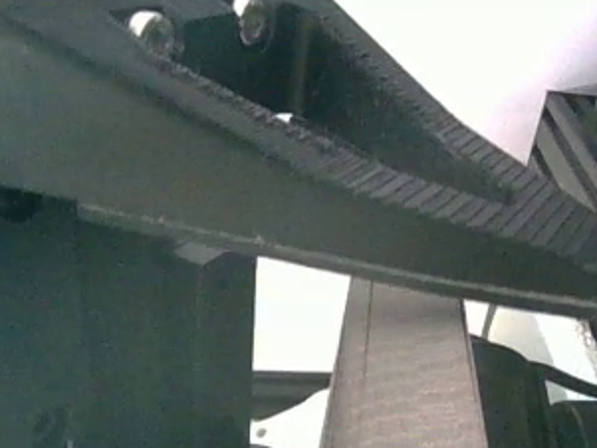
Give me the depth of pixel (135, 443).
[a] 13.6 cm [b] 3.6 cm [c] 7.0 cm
a
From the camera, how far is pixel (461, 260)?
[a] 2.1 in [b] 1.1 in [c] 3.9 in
c
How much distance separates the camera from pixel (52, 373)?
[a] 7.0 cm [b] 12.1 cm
b
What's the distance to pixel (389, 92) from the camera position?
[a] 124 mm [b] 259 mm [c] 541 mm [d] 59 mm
a
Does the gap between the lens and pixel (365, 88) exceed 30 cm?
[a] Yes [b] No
b
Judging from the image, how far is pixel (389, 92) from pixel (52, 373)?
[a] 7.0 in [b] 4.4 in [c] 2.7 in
c
